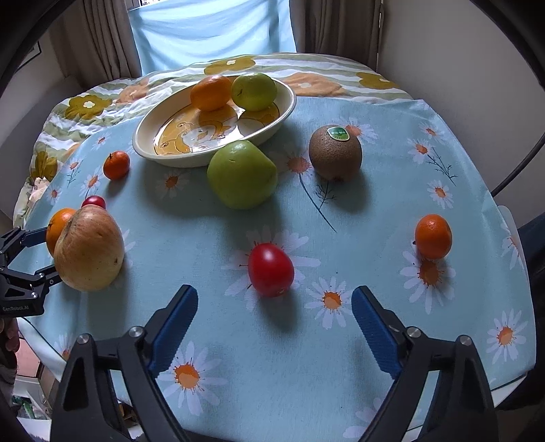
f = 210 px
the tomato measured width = 3 centimeters.
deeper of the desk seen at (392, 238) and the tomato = The desk.
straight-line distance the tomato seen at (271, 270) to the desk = 11 centimeters.
